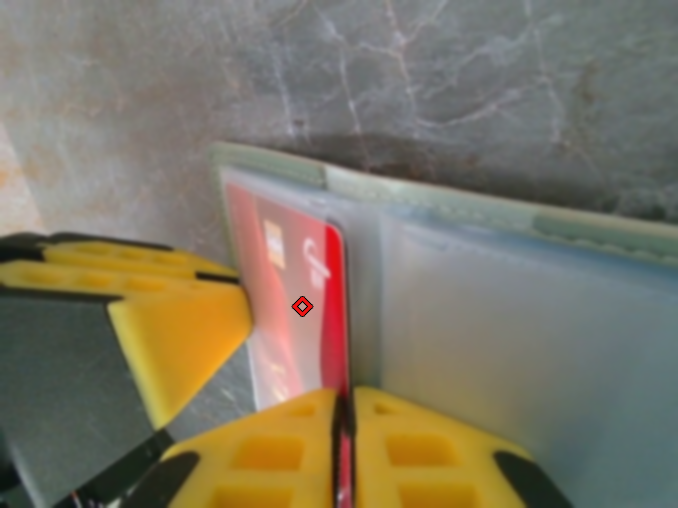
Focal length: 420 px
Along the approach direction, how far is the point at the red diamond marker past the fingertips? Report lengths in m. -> 0.019 m.
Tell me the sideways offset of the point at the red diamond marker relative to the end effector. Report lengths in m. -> Left 0.011 m.
